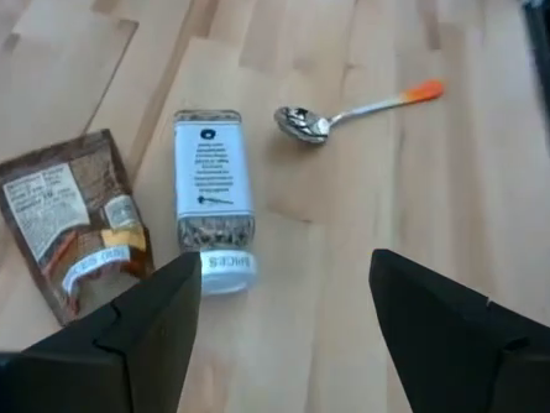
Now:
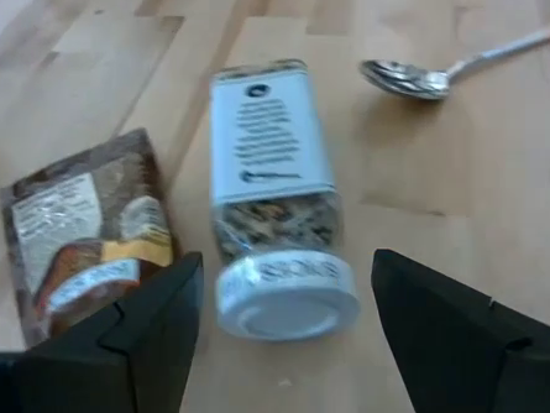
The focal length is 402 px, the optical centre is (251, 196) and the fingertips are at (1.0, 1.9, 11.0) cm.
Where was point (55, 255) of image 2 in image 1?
[58, 233]
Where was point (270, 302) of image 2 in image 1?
[211, 277]
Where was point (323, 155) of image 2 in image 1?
[248, 188]
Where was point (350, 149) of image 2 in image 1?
[262, 168]
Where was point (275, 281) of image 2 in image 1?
[217, 267]
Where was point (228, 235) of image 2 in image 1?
[187, 235]
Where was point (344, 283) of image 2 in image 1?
[251, 268]
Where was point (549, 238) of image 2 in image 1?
[365, 240]
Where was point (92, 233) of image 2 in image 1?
[82, 218]
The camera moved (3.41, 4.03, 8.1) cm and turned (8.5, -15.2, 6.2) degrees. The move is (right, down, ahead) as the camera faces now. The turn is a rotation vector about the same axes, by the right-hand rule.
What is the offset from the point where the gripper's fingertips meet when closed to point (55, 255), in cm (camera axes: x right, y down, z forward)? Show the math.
Same point in image 1: (58, 233)
Lens distortion: small
Without the rotation = (58, 233) rotated by (-8.5, 15.2, -6.2) degrees = (181, 303)
Shift in x = 181 - 55 = 126 px
Pixels from centre = 181 - 251 = -70 px
Depth = (focal length * move right - pixels from centre * move ahead) / shift = (402 * 3.41 - (-70) * 8.1) / 126 = (1370.82 - (-567)) / 126 = 1937.82 / 126 = 15.4 cm
Right of the camera = (x - centre x) * depth / focal length = (55 - 251) * 15.4 / 402 = -7.5 cm
Down from the camera = (y - centre y) * depth / focal length = (255 - 196) * 15.4 / 402 = 2.3 cm
From the fingertips = (right, down, depth) - fingertips = (-7.5, 2.3, 15.4) - (1.0, 1.9, 11.0) = (-8.5, 0.4, 4.4) cm
Between the fingers? no
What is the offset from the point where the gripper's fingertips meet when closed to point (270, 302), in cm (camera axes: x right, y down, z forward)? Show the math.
Same point in image 1: (211, 277)
Lens distortion: small
Without the rotation = (211, 277) rotated by (-8.5, 15.2, -6.2) degrees = (332, 341)
Shift in x = 332 - 270 = 62 px
Pixels from centre = 332 - 251 = 81 px
Depth = (focal length * move right - pixels from centre * move ahead) / shift = (402 * 3.41 - 81 * 8.1) / 62 = (1370.82 - 656.1) / 62 = 714.72 / 62 = 11.5 cm
Right of the camera = (x - centre x) * depth / focal length = (270 - 251) * 11.5 / 402 = 0.5 cm
Down from the camera = (y - centre y) * depth / focal length = (302 - 196) * 11.5 / 402 = 3.0 cm
From the fingertips = (right, down, depth) - fingertips = (0.5, 3.0, 11.5) - (1.0, 1.9, 11.0) = (-0.5, 1.1, 0.5) cm
Between the fingers? maybe
